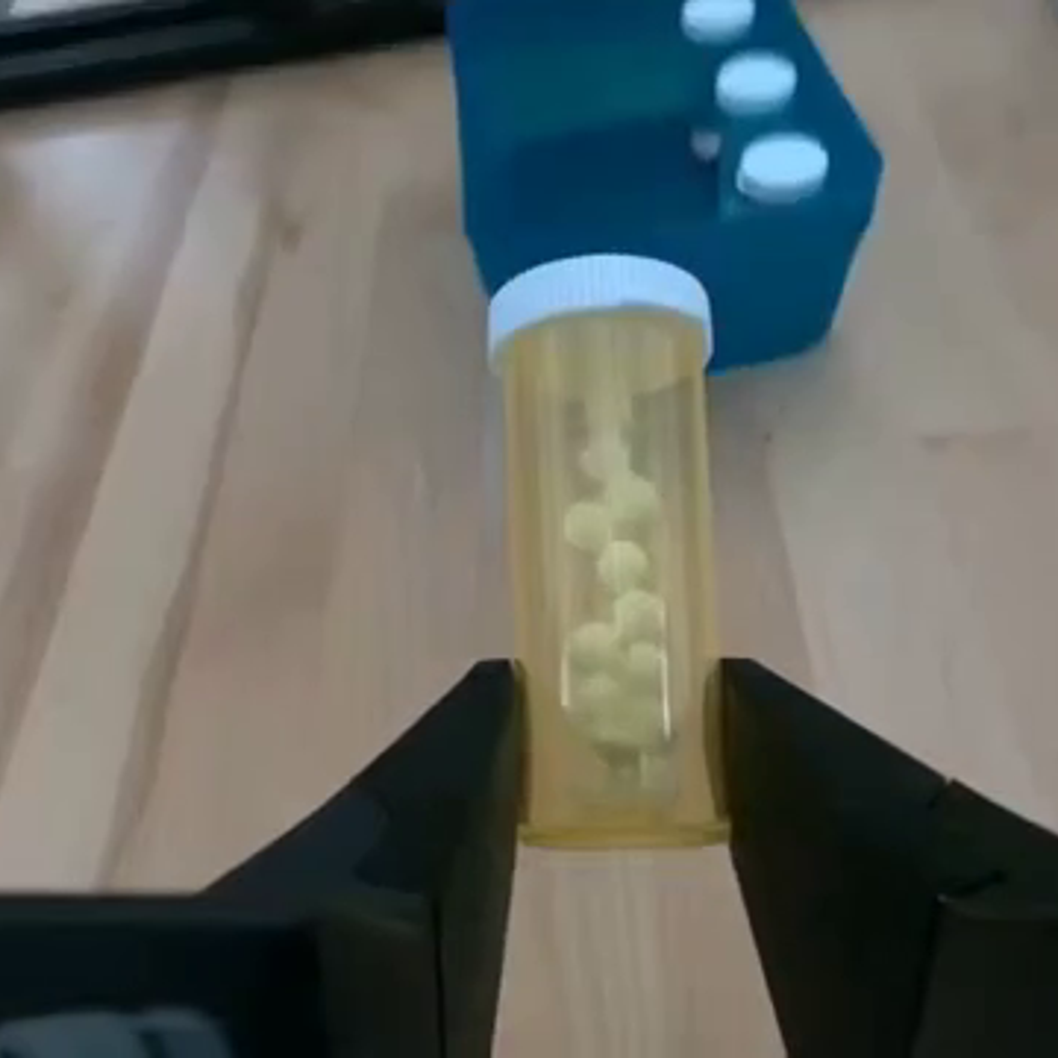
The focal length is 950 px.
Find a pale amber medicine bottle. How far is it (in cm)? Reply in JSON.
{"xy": [595, 318], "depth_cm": 10.7}
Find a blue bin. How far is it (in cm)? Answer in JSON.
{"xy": [583, 74], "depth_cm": 40.9}
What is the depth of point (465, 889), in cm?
6.7
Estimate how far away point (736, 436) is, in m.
0.309
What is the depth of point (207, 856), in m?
0.252
